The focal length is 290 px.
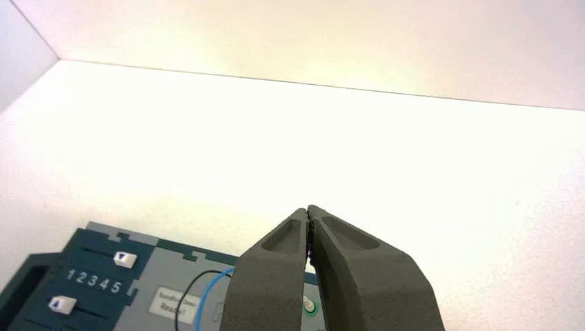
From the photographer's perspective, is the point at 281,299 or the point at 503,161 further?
the point at 503,161

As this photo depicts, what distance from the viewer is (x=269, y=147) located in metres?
0.492

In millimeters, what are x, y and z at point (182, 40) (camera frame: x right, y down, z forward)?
(-204, -246, 564)

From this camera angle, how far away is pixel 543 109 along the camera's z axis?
467 millimetres

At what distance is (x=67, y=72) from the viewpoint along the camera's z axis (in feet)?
2.280

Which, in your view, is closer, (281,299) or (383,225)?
(281,299)

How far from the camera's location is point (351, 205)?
1.363 feet

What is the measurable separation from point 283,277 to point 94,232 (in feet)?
1.169

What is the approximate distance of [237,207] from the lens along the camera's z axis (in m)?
0.436

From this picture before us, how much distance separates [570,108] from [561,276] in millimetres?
281

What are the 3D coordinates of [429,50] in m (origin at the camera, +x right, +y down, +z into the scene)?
(0.215, -0.178, 0.444)

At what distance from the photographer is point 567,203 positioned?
1.250 feet

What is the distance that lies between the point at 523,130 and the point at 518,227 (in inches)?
6.68

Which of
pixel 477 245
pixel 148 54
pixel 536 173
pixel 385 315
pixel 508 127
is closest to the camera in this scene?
pixel 385 315

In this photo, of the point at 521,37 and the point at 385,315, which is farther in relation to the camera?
the point at 521,37

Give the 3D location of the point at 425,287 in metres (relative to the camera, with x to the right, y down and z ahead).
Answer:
(0.033, 0.029, 0.071)

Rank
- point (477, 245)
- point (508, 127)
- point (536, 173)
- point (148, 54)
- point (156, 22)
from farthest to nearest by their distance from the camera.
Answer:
point (148, 54) > point (156, 22) > point (508, 127) > point (536, 173) > point (477, 245)

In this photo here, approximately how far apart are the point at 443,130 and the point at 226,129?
36.5 centimetres

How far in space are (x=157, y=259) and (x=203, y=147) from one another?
0.234 m

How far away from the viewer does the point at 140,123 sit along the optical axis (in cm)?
56.4

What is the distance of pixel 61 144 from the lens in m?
0.558

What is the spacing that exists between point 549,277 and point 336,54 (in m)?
0.419

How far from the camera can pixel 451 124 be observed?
473mm
